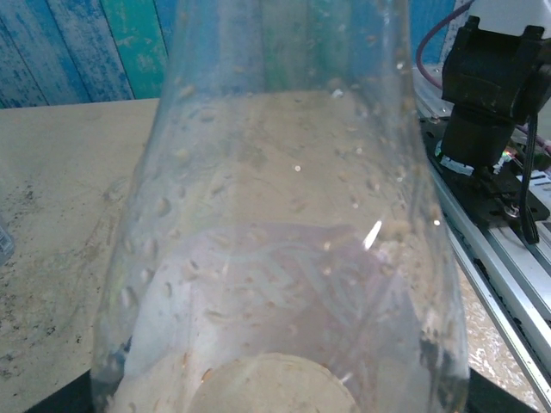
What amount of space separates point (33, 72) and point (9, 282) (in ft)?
1.505

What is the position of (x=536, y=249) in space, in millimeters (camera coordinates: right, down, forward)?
(232, 38, 297)

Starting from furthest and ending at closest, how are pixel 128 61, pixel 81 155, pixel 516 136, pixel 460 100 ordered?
pixel 128 61, pixel 81 155, pixel 516 136, pixel 460 100

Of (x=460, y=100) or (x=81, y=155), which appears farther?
(x=81, y=155)

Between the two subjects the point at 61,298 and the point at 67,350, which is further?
the point at 61,298

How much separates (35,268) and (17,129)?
0.312 m

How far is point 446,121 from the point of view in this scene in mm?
452

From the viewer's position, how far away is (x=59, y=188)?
15.17 inches

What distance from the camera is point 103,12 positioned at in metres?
0.523

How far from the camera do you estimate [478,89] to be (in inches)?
11.70

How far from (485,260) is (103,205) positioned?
379mm

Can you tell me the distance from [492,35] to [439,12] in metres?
0.341

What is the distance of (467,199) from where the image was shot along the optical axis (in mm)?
335

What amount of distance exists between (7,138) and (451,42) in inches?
28.73

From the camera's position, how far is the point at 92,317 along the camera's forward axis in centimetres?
26.1

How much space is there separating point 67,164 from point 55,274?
185 mm

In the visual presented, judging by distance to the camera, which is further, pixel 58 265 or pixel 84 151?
pixel 84 151

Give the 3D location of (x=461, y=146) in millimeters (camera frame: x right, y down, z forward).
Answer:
(192, -63, 348)

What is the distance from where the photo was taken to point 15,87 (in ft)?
1.943

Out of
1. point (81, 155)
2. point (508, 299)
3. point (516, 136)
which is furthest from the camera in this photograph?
point (81, 155)

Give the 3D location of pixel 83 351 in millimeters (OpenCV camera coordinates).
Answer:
(-141, 105, 241)

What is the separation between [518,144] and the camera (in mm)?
402

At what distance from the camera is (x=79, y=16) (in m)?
0.525
